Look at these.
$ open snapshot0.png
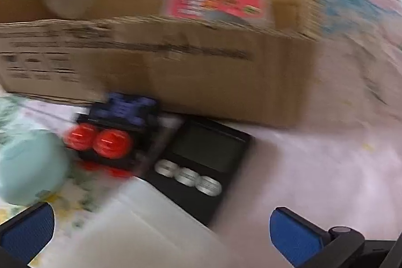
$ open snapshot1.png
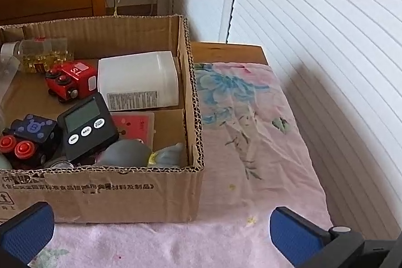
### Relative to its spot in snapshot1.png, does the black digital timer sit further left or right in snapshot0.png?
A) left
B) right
B)

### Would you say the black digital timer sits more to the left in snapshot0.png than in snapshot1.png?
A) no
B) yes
A)

